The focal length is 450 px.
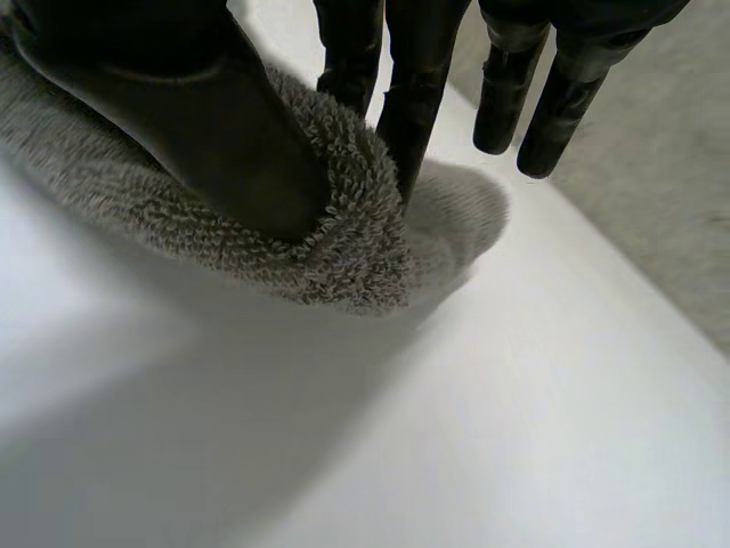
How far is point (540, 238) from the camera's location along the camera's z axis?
518 mm

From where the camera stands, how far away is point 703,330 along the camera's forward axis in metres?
0.589

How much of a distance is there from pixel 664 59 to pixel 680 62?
1.7 cm

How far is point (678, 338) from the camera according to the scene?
1.781 ft

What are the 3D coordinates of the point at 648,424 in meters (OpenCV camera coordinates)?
(0.262, 0.140, 0.406)

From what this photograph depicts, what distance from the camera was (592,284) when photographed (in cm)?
51.6

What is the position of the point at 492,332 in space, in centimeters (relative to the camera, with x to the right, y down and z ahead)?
(11.3, 5.4, 38.8)

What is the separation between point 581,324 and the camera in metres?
0.452

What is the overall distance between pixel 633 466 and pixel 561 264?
8.65 inches

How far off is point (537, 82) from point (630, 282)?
30.3 centimetres

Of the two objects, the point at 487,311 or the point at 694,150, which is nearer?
the point at 487,311

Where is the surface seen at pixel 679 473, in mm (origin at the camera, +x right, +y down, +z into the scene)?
(274, 175, 383)

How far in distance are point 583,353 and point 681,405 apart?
129 millimetres

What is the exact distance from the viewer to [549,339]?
41.6 centimetres

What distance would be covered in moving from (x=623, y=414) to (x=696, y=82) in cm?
41.6

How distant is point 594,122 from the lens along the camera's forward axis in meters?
0.605

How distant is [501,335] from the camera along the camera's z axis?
15.40 inches

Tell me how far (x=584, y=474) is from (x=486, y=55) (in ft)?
1.894

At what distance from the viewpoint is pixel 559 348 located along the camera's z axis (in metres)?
0.414

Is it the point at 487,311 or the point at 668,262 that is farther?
the point at 668,262

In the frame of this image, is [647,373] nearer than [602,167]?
Yes
